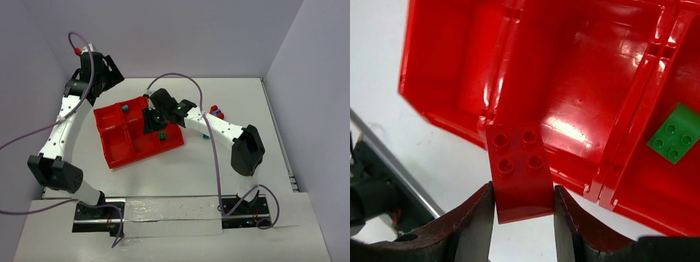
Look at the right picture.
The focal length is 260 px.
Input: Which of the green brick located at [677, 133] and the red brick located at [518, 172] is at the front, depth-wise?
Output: Should be the red brick.
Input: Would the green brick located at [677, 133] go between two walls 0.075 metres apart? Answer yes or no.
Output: Yes
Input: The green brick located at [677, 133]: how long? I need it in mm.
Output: I'd guess 46 millimetres.
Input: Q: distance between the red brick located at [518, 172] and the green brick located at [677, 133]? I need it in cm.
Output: Roughly 16.2 centimetres in a straight line.
